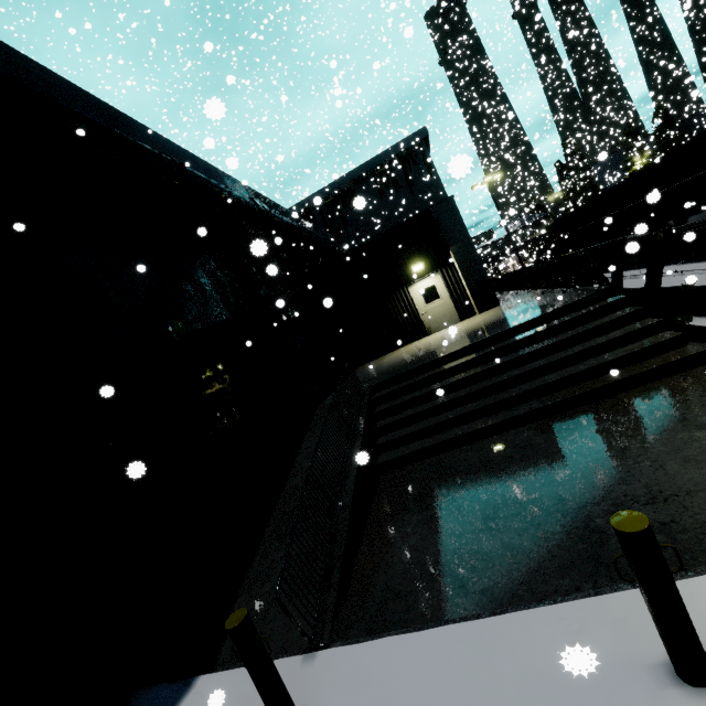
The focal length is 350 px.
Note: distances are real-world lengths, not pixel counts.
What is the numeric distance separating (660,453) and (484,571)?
2.81 meters

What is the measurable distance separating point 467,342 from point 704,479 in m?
6.27

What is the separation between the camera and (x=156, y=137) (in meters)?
10.0

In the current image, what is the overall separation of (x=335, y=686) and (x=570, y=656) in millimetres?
2774

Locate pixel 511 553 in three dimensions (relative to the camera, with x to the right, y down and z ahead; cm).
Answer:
(185, 234, 412)

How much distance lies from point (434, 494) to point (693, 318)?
812cm

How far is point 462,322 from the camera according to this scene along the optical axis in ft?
49.5

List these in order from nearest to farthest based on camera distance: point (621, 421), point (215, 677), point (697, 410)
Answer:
point (215, 677) → point (697, 410) → point (621, 421)

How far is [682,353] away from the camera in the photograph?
253 inches

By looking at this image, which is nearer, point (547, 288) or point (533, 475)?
point (533, 475)

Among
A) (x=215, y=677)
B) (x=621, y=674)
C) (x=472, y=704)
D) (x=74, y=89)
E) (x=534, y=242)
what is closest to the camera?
(x=621, y=674)

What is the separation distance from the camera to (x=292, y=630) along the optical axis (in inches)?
174

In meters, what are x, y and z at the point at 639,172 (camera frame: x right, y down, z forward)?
(11.80, -7.44, 14.55)

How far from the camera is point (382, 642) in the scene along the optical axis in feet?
12.0

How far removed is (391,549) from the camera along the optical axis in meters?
5.16

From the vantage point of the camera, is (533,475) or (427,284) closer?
(533,475)

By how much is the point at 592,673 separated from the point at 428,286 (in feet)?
46.9

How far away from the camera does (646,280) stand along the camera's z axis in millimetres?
8125

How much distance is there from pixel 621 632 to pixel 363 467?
15.8ft

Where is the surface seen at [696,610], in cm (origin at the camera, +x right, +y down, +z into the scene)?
(263, 197, 270)

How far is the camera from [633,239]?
7891 millimetres

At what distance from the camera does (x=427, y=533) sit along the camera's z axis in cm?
516

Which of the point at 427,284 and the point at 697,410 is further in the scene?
the point at 427,284
